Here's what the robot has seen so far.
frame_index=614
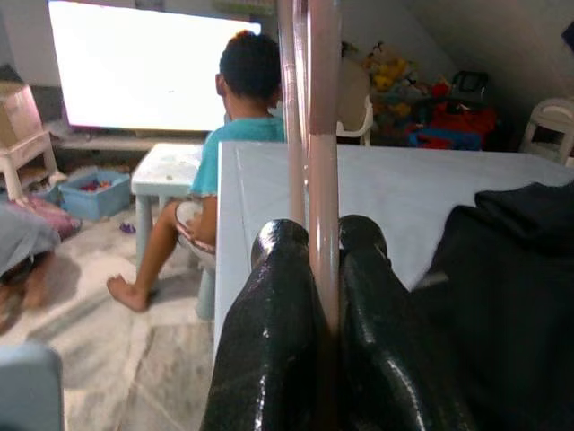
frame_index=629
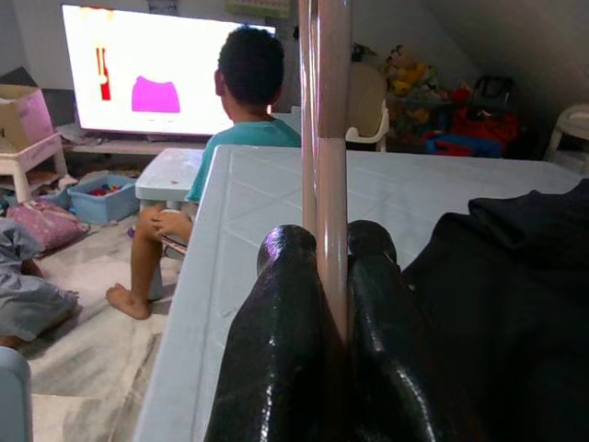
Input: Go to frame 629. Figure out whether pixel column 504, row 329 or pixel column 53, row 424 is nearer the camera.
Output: Pretty sure it's pixel column 504, row 329.
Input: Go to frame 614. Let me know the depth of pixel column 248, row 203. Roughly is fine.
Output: Depth: 461 mm.
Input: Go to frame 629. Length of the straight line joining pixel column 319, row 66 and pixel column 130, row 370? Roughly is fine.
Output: They're about 1219 mm apart.
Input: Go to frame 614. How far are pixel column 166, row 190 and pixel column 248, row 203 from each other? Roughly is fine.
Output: Approximately 804 mm.
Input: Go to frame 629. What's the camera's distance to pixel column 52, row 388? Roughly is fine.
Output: 1013 mm, roughly.
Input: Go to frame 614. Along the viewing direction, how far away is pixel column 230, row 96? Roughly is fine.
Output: 950 mm, roughly.
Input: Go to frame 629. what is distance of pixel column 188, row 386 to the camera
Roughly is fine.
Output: It's about 212 mm away.
